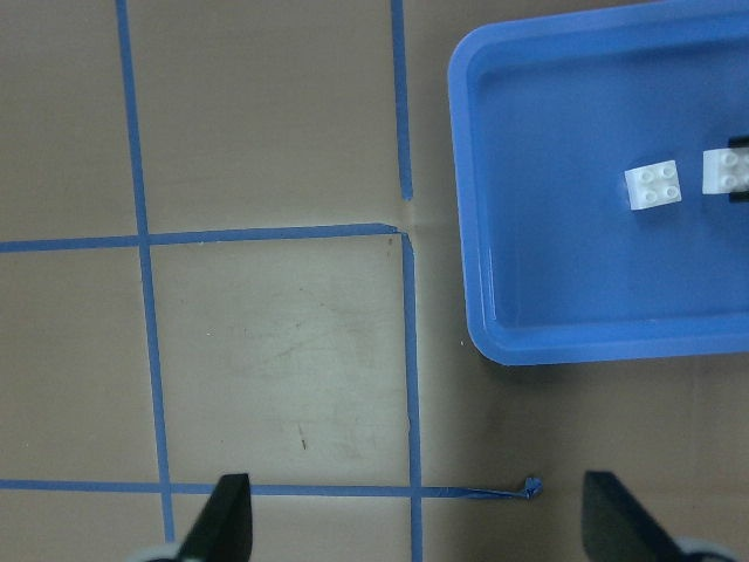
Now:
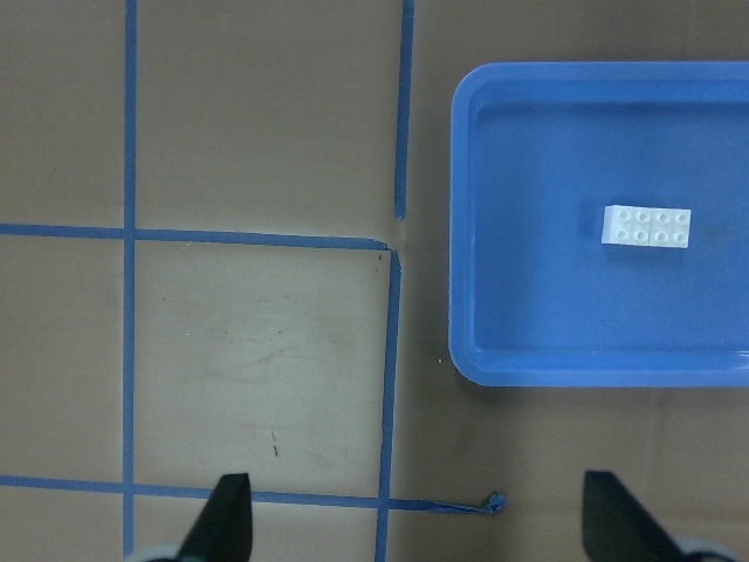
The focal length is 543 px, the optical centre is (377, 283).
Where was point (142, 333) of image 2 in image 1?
[164, 336]
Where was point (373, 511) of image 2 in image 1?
[406, 500]
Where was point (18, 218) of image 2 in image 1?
[39, 234]
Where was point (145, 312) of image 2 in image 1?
[166, 315]
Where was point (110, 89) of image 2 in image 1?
[112, 99]
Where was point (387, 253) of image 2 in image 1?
[398, 236]
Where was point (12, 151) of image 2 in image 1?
[27, 170]
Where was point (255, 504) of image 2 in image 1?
[289, 498]
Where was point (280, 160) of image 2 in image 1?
[281, 152]
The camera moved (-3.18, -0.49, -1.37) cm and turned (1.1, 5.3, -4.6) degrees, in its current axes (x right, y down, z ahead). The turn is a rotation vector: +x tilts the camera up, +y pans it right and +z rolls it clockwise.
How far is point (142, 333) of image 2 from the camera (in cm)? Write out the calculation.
Match in image 1: (164, 336)
Lens distortion: small
Corrected for the turn = (164, 336) rotated by (-1.1, -5.3, 4.6) degrees = (99, 329)
Parallax in x = 99 − 142 = -43 px
Pixels from centre = 99 − 377 = -278 px
Depth = (focal length × move right − pixels from centre × move ahead) / parallax = (543 × (-3.18) − (-278) × (-1.37)) / (-43) = (-1726.74 − 380.86) / (-43) = -2107.6 / (-43) = 49.0 cm
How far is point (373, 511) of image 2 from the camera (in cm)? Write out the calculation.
Match in image 1: (406, 500)
Lens distortion: small
Corrected for the turn = (406, 500) rotated by (-1.1, -5.3, 4.6) degrees = (338, 512)
Parallax in x = 338 − 373 = -35 px
Pixels from centre = 338 − 377 = -39 px
Depth = (focal length × move right − pixels from centre × move ahead) / parallax = (543 × (-3.18) − (-39) × (-1.37)) / (-35) = (-1726.74 − 53.43) / (-35) = -1780.17 / (-35) = 50.9 cm
